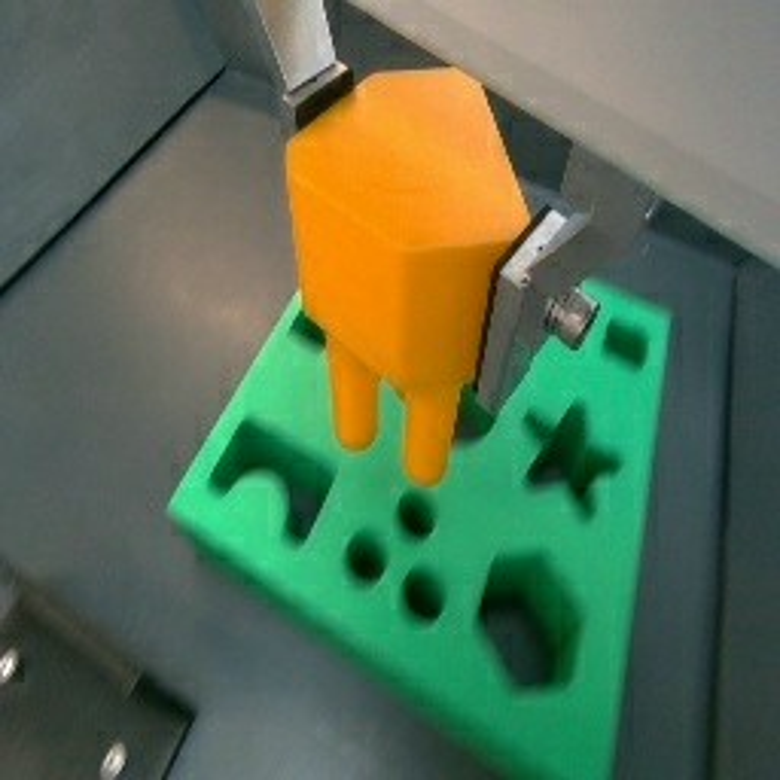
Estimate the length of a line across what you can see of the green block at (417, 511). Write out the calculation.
Actual size ≈ 24.2 cm
Endpoints: (184, 480), (640, 541)
Size in the image = √((640 − 184)² + (541 − 480)²) = 460 px
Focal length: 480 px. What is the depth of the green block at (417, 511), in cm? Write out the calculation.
Depth = focal length × actual size ÷ size in the image = 480 × 24.2 ÷ 460 = 25.3 cm
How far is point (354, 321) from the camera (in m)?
0.134
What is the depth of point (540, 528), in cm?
24.7
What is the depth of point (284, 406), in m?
0.277
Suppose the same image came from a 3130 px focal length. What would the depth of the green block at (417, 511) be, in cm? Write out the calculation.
Depth = focal length × actual size ÷ size in the image = 3130 × 24.2 ÷ 460 = 164.7 cm
